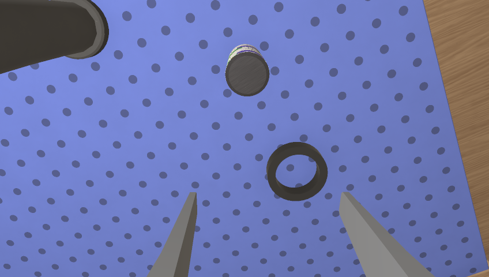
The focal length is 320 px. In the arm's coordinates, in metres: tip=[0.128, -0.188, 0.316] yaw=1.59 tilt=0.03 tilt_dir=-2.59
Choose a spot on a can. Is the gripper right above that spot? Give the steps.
Can: at (247, 71)
Going straight down, the gripper lands at: (248, 79)
Gap right in the picture ≈ -0.002 m
Gap up in the picture ≈ 0.010 m
Picture right, in the arm's axes = (cos(yaw), sin(yaw)) = (cos(1.59), sin(1.59)) = (-0.019, 1.000)
Picture up, in the arm's axes = (-sin(yaw), cos(yaw)) = (-1.000, -0.019)
Move = gap right * picture right + gap up * picture up = -0.002 * (-0.019, 1.000) + 0.010 * (-1.000, -0.019) = (-0.010, -0.002) m
New position = tip + move = (0.128, -0.188) + (-0.010, -0.002) = (0.118, -0.190) m
Length of the move = sqrt((-0.010)^2 + (-0.002)^2) = 0.010 m
Lined up (within 0.02 m)? 0.010 < 0.02, so yes
